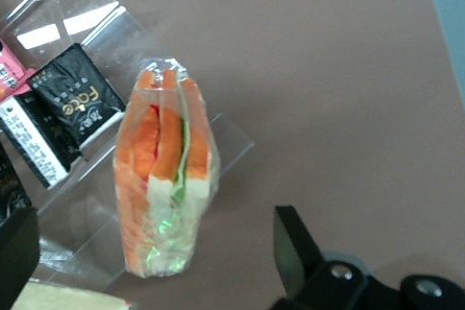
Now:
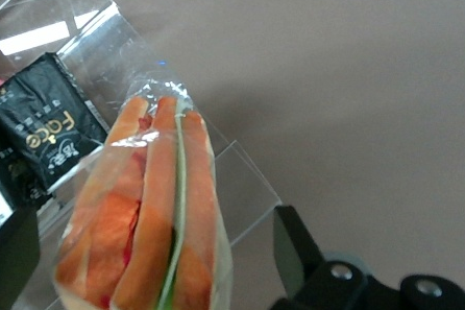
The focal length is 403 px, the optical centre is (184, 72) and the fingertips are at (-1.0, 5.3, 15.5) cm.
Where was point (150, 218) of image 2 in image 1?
[167, 136]
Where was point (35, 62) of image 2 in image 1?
[67, 50]
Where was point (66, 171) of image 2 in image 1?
[93, 132]
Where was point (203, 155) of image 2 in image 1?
[198, 102]
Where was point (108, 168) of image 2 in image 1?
[135, 112]
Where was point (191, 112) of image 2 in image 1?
[187, 79]
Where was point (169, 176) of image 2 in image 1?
[176, 115]
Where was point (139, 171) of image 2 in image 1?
[155, 113]
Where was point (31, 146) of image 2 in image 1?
[66, 113]
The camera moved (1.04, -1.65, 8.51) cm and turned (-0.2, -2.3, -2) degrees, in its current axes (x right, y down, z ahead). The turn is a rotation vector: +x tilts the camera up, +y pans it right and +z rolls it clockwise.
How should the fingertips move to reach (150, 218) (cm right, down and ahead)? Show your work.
Same point in image 1: (167, 136)
Lens distortion: small
With the camera's turn undone = (167, 136) rotated by (0.2, 2.3, 2) degrees = (181, 134)
Shift in y = 134 - 218 = -84 px
Pixels from centre = 134 - 72 = 62 px
Depth = (focal length · move down - pixels from centre · move ahead) / shift = (403 · (-1.65) - 62 · 8.51) / (-84) = (-664.95 - 527.62) / (-84) = -1192.57 / (-84) = 14.2 cm
Right of the camera = (x - centre x) · depth / focal length = (150 - 184) · 14.2 / 403 = -1.2 cm
Down from the camera = (y - centre y) · depth / focal length = (218 - 72) · 14.2 / 403 = 5.1 cm
Offset = (right, down, depth) - fingertips = (-1.2, 5.1, 14.2) - (-1.0, 5.3, 15.5) = (-0.2, -0.2, -1.3) cm
Between the fingers? yes
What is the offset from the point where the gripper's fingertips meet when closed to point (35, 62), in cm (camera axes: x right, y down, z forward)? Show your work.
Same point in image 1: (67, 50)
Lens distortion: small
With the camera's turn undone = (67, 50) rotated by (0.2, 2.3, 2) degrees = (85, 45)
Shift in x = 85 - 35 = 50 px
Pixels from centre = 85 - 184 = -99 px
Depth = (focal length · move right - pixels from centre · move ahead) / shift = (403 · 1.04 - (-99) · 8.51) / 50 = (419.12 - (-842.49)) / 50 = 1261.61 / 50 = 25.2 cm
Right of the camera = (x - centre x) · depth / focal length = (35 - 184) · 25.2 / 403 = -9.3 cm
Down from the camera = (y - centre y) · depth / focal length = (62 - 72) · 25.2 / 403 = -0.6 cm
Offset = (right, down, depth) - fingertips = (-9.3, -0.6, 25.2) - (-1.0, 5.3, 15.5) = (-8.3, -5.9, 9.7) cm
Between the fingers? no
